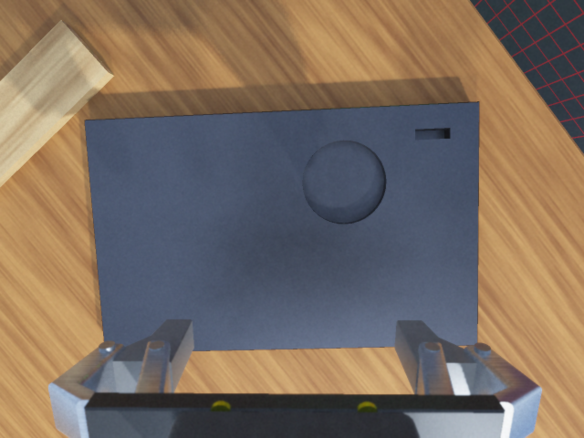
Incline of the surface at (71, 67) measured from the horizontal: 0 degrees
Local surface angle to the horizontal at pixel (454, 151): 0 degrees
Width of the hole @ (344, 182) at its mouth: 4 cm
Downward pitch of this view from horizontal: 84 degrees
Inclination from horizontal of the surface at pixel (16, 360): 0 degrees
